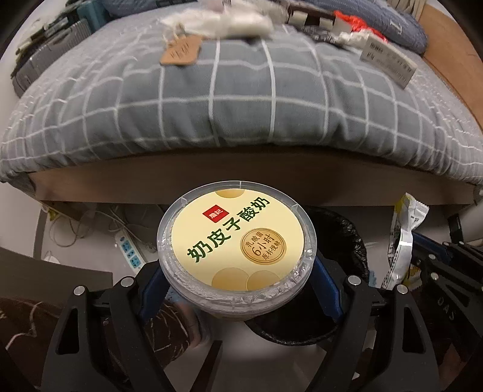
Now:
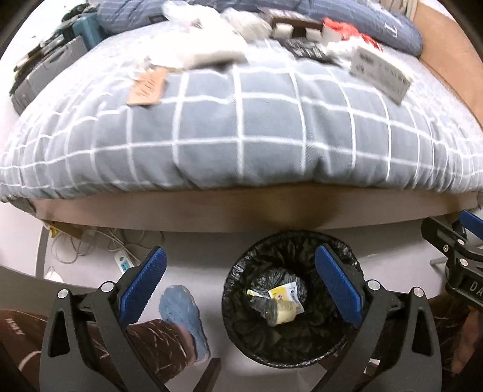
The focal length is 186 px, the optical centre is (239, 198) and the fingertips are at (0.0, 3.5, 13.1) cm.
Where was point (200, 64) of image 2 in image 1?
[231, 35]
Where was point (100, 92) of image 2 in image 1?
[124, 56]
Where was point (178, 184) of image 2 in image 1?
[208, 140]
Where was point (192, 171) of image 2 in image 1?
[225, 125]
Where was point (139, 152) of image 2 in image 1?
[171, 106]
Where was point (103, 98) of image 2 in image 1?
[129, 61]
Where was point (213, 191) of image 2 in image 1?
[233, 154]
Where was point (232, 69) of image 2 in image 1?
[261, 43]
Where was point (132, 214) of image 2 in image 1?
[144, 184]
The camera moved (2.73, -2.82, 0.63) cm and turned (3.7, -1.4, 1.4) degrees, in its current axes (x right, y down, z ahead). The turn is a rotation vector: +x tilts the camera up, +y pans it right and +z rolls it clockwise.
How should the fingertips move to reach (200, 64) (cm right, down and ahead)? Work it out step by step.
In image 1: (231, 35)
Lens distortion: too large to triangulate
Depth ≈ 13.5 cm
Right of the camera ≈ -3.6 cm
Down from the camera ≈ -12.3 cm
From the fingertips = (right, down, depth) - fingertips = (-3.6, -12.3, 13.5) - (0.0, 3.5, 13.1) = (-3.6, -15.8, 0.4) cm
Between the fingers? no
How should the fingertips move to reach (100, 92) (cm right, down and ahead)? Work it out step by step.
In image 1: (124, 56)
Lens distortion: too large to triangulate
Depth ≈ 14.6 cm
Right of the camera ≈ -16.4 cm
Down from the camera ≈ -12.5 cm
From the fingertips = (right, down, depth) - fingertips = (-16.4, -12.5, 14.6) - (0.0, 3.5, 13.1) = (-16.4, -16.0, 1.5) cm
Between the fingers? no
